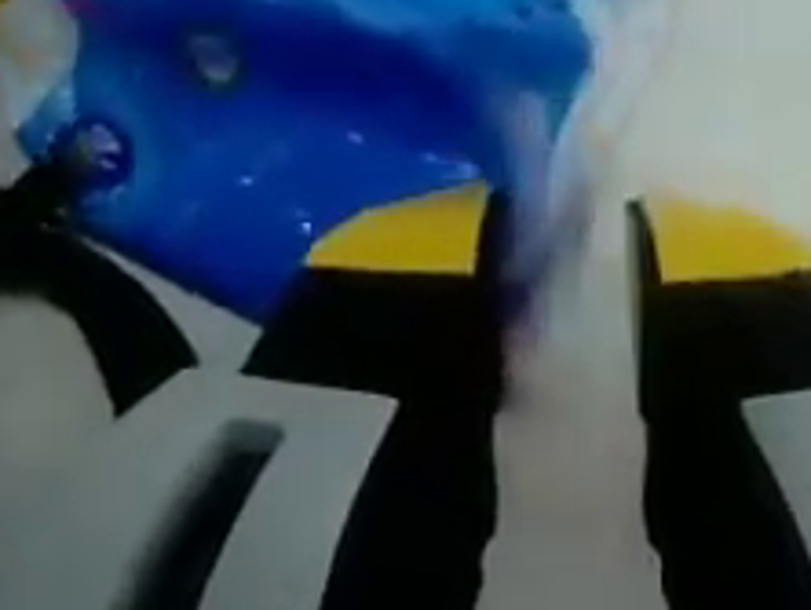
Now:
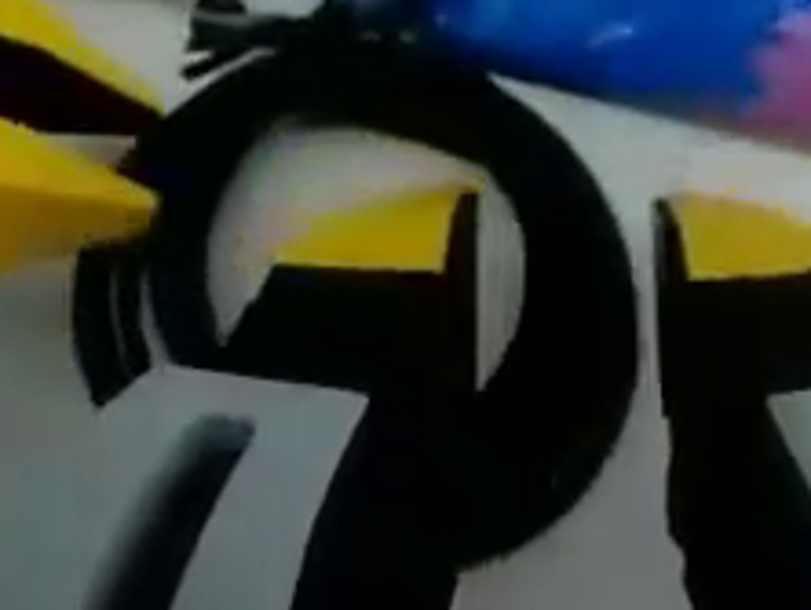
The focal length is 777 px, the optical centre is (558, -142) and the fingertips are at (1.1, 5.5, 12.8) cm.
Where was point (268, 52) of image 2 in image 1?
out of view
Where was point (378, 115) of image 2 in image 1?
[63, 296]
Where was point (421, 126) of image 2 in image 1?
[90, 314]
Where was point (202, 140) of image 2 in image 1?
out of view
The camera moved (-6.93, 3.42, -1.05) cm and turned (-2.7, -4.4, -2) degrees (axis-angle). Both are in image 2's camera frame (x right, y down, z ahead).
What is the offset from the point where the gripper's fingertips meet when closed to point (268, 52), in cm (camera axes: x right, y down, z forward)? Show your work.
Same point in image 1: out of view, so can't triangulate
Depth ≈ 15.3 cm
Right of the camera ≈ -6.2 cm
Down from the camera ≈ 4.1 cm
Offset = (right, down, depth) − fingertips = (-6.2, 4.1, 15.3) − (1.1, 5.5, 12.8) = (-7.3, -1.4, 2.5) cm
If I closed now, would that point be between the fingertips? no
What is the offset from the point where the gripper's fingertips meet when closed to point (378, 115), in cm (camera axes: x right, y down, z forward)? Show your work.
Same point in image 1: (63, 296)
Lens distortion: too large to triangulate
Depth ≈ 14.9 cm
Right of the camera ≈ -3.7 cm
Down from the camera ≈ 5.2 cm
Offset = (right, down, depth) − fingertips = (-3.7, 5.2, 14.9) − (1.1, 5.5, 12.8) = (-4.8, -0.3, 2.1) cm
If I closed now, would that point be between the fingertips? no
